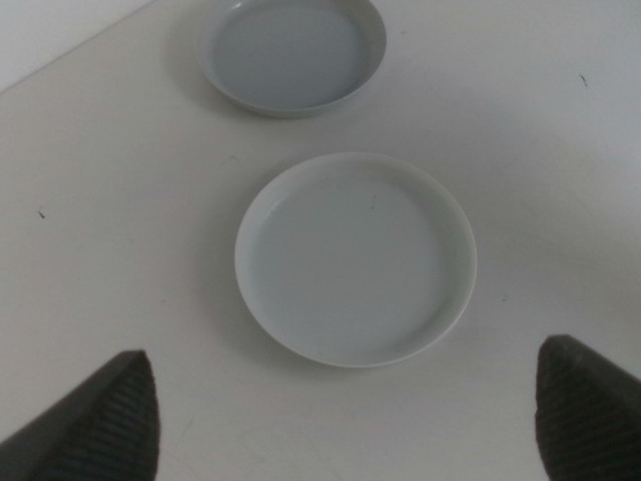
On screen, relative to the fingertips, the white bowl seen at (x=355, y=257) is higher.
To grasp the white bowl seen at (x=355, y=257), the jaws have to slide right.
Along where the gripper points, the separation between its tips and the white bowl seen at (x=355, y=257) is 36.5 centimeters.
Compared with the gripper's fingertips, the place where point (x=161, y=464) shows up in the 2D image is lower.
